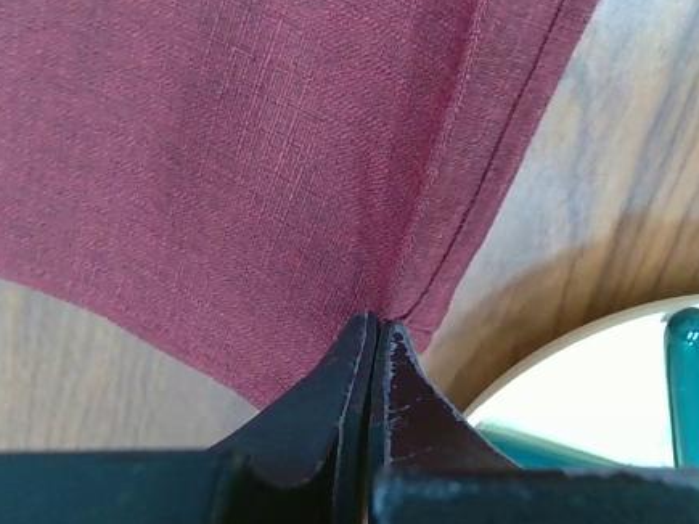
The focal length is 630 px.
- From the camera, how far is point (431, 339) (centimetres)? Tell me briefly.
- Estimated at 20.9cm.
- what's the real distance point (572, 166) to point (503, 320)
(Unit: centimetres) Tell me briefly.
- 5.7cm
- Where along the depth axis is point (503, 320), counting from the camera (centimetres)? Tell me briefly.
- Approximately 20.5cm.
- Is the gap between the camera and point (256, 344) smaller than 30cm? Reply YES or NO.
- YES
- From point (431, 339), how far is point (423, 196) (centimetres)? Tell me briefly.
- About 5.5cm, straight-line.
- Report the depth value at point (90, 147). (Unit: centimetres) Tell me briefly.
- Looks like 18.4cm.
